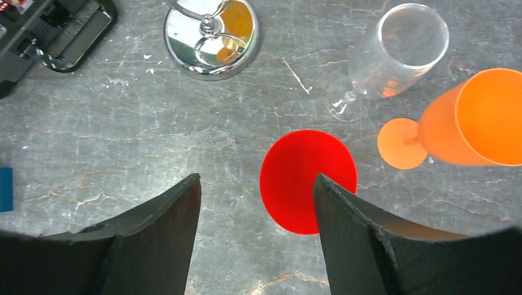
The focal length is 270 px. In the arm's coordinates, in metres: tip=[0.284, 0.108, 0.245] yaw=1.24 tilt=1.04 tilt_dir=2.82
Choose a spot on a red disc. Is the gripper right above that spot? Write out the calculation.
Red disc: at (309, 153)
Spot straight below the gripper: (259, 181)
Error right in the picture: about 0.042 m
Error up in the picture: about 0.023 m
Picture right, in the arm's axes = (cos(yaw), sin(yaw)) = (cos(1.24), sin(1.24)) = (0.325, 0.946)
Picture up, in the arm's axes = (-sin(yaw), cos(yaw)) = (-0.946, 0.325)
Move = error right * picture right + error up * picture up = 0.042 * (0.325, 0.946) + 0.023 * (-0.946, 0.325) = (-0.008, 0.047) m
Target = tip + move = (0.284, 0.108) + (-0.008, 0.047) = (0.276, 0.155) m
Distance to move = sqrt((-0.008)^2 + 0.047^2) = 0.048 m
Lined up (within 0.02 m)? 0.048 >= 0.02, so no
